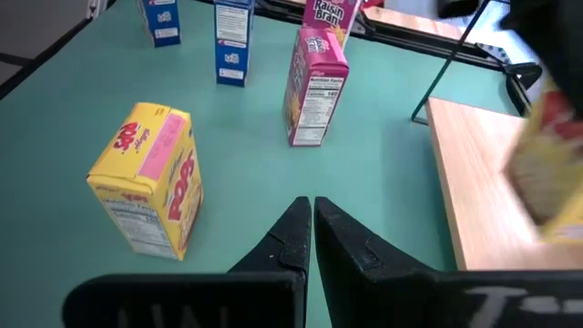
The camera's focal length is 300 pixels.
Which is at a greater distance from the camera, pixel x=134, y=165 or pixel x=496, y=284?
Pixel x=134, y=165 is the more distant one.
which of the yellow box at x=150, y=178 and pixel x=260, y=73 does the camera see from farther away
Pixel x=260, y=73 is the farther one.
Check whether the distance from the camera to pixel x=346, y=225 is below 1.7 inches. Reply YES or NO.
NO
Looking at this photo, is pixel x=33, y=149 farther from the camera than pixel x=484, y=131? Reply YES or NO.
NO
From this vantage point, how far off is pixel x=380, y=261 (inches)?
Estimated at 2.4 inches.
